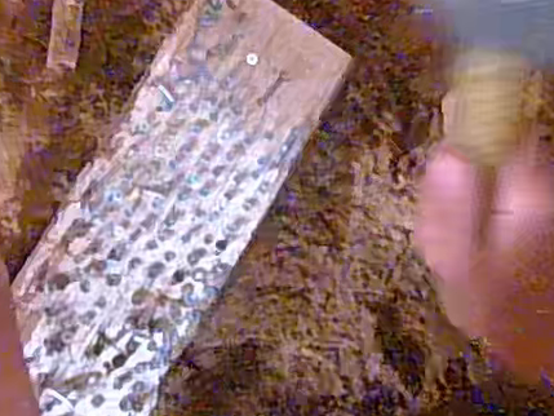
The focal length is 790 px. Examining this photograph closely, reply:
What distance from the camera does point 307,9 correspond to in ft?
1.888

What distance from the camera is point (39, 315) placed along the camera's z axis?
1.581ft

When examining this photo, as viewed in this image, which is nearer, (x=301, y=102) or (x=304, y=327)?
(x=301, y=102)

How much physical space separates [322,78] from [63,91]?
168 mm

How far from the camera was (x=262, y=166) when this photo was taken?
20.24 inches

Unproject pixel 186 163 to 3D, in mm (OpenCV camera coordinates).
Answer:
(-57, -28, 501)

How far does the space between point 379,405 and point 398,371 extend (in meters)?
0.028

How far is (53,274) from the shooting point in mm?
483

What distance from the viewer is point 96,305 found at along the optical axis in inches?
19.40

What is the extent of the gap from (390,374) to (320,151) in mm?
169

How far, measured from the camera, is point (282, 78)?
0.516 m

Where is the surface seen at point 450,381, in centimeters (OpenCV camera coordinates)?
(12.3, 12.4, 57.1)

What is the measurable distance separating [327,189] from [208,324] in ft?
0.427

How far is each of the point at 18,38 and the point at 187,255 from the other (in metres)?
0.176

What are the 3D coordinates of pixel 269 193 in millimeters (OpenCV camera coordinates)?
(-5, -10, 518)

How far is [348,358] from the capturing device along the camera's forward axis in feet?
1.902

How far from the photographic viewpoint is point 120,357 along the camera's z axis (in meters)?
0.498

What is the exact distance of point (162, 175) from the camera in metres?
0.498

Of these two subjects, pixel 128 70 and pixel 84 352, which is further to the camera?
pixel 128 70

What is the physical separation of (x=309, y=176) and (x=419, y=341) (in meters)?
0.144

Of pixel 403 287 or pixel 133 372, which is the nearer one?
pixel 133 372
